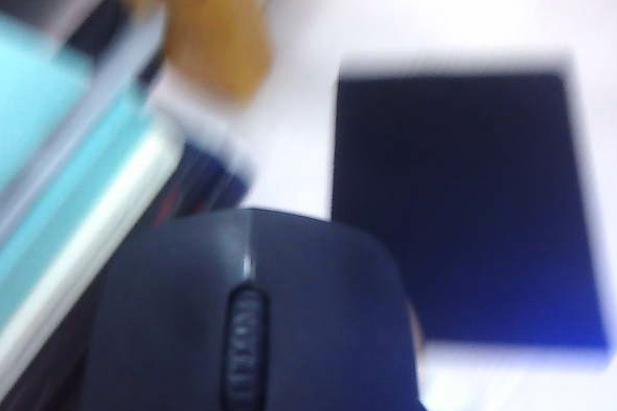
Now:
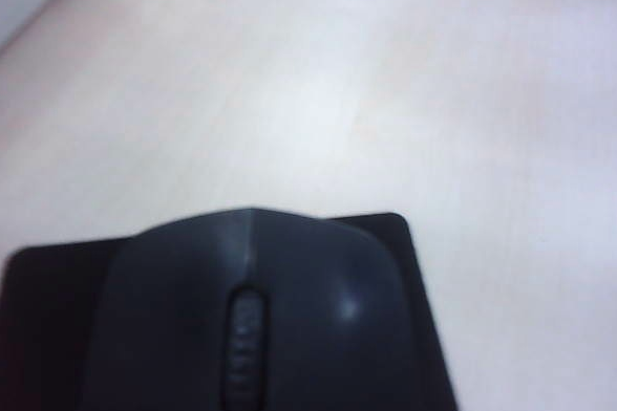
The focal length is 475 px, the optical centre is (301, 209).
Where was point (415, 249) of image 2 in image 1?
[567, 94]
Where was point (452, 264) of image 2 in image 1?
[588, 103]
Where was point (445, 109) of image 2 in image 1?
[596, 12]
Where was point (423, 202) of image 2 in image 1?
[575, 69]
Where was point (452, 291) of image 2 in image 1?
[586, 117]
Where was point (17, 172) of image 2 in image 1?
[329, 37]
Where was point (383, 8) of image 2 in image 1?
out of view
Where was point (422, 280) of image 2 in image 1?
[569, 110]
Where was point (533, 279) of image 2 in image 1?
out of view
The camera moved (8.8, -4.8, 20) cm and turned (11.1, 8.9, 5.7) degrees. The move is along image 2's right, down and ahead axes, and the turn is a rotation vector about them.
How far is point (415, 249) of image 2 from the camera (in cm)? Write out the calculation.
Same point in image 1: (567, 94)
Lens distortion: small
Without the rotation = (567, 94) rotated by (-11.1, -8.9, -5.7) degrees = (464, 173)
Shift in y = 173 − 249 = -76 px
Pixels from centre = 173 − 209 = -36 px
Depth = (focal length × move down − pixels from centre × move ahead) ÷ shift = (475 × (-4.8) − (-36) × 20) ÷ (-76) = (-2280 − (-720)) ÷ (-76) = -1560 ÷ (-76) = 20.5 cm
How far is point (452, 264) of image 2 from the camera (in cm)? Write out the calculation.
Same point in image 1: (588, 103)
Lens distortion: small
Without the rotation = (588, 103) rotated by (-11.1, -8.9, -5.7) degrees = (483, 179)
Shift in y = 179 − 264 = -85 px
Pixels from centre = 179 − 209 = -30 px
Depth = (focal length × move down − pixels from centre × move ahead) ÷ shift = (475 × (-4.8) − (-30) × 20) ÷ (-85) = (-2280 − (-600)) ÷ (-85) = -1680 ÷ (-85) = 19.8 cm
